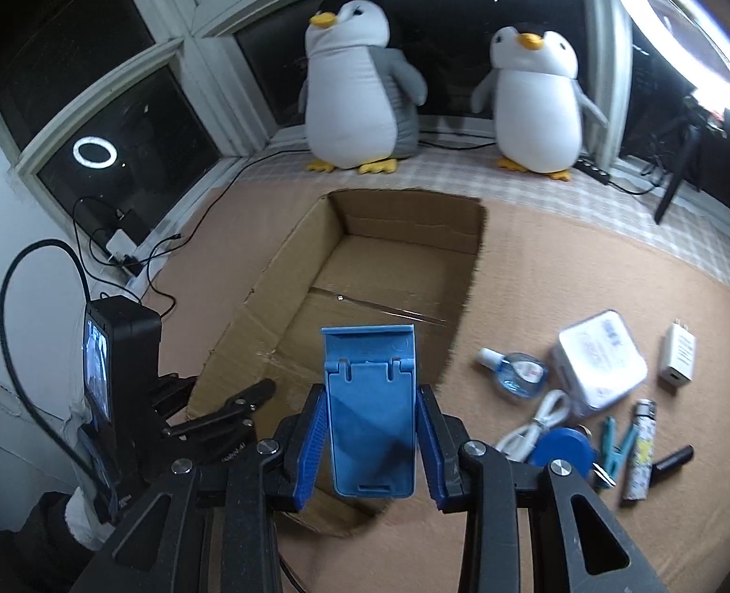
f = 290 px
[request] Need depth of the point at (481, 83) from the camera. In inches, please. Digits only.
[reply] 11.5
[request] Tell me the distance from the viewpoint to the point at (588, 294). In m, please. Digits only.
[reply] 0.214
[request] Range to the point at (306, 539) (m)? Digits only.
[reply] 0.165
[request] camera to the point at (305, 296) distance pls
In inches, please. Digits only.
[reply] 11.6
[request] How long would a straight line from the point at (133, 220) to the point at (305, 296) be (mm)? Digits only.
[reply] 415
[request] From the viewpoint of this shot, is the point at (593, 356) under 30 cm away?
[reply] Yes.
